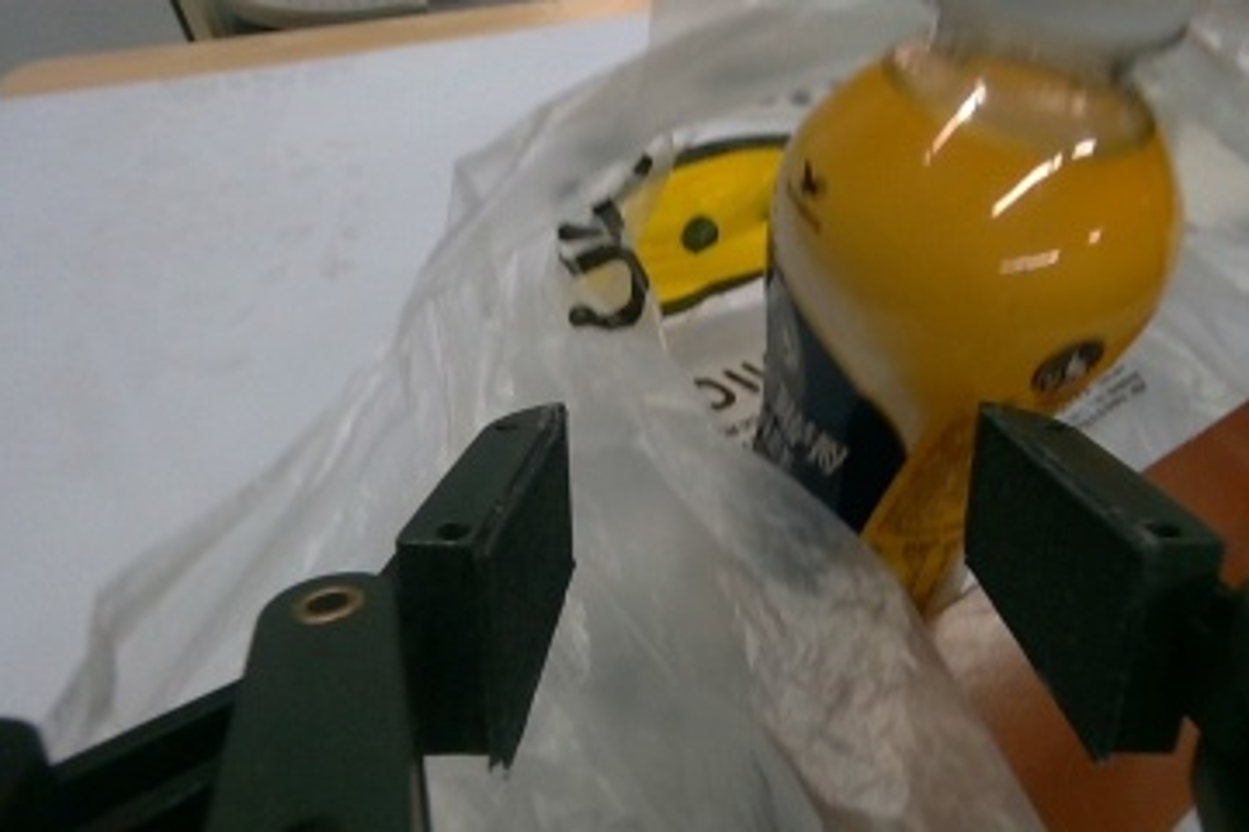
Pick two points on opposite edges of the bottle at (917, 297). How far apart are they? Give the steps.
Real span ~ 5.5 cm
Opposite edges: (770, 289), (1151, 312)
Apparent span = sqrt((1151 - 770)**2 + (312 - 289)**2) = 382 px
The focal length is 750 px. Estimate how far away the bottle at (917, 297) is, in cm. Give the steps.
Distance from the camera = focal length * real span / apparent span = 750 * 5.5 / 382 = 10.8 cm
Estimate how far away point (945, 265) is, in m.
0.098
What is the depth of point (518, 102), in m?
0.374
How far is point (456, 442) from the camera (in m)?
0.228
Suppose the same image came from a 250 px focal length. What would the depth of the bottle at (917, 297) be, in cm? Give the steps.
Distance from the camera = focal length * real span / apparent span = 250 * 5.5 / 382 = 3.6 cm
